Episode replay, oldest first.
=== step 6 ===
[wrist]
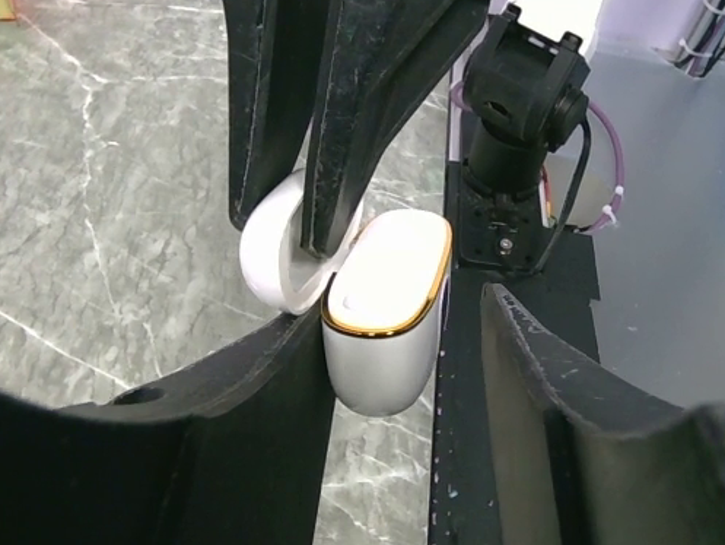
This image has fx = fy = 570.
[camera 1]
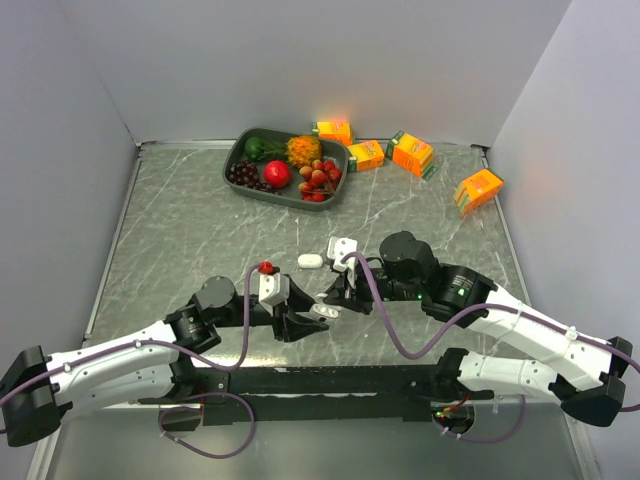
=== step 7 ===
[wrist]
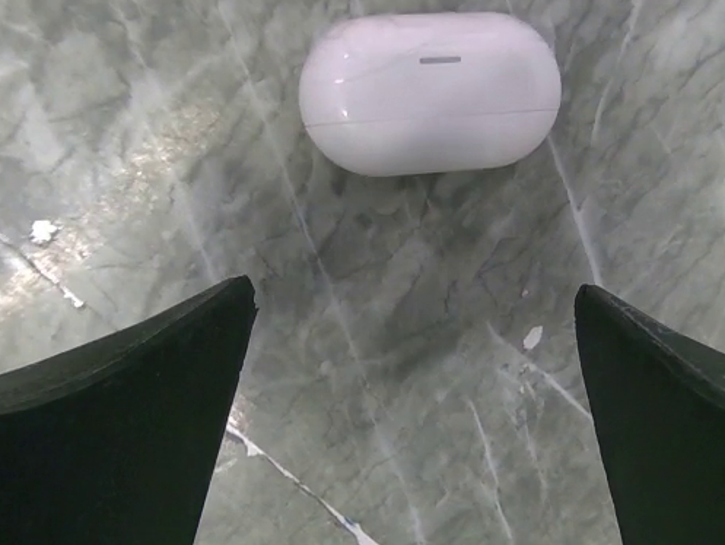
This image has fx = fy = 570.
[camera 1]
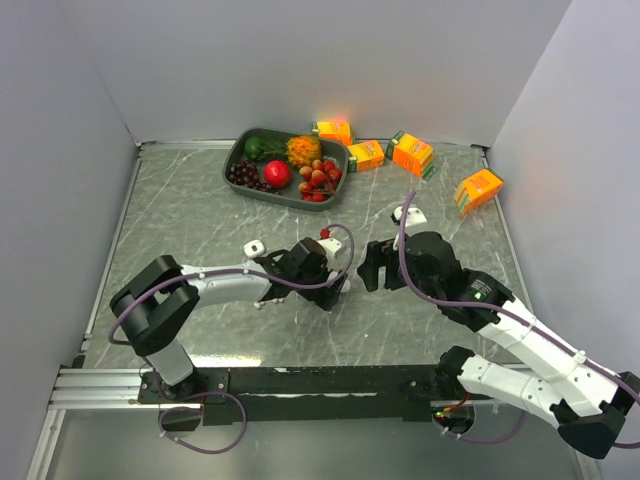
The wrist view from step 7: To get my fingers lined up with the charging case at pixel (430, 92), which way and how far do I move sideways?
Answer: Right 0.4cm.
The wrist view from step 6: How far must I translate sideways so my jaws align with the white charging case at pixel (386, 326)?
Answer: Left 0.3cm.
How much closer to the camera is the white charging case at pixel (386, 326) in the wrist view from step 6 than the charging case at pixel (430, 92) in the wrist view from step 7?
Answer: 3.0cm.
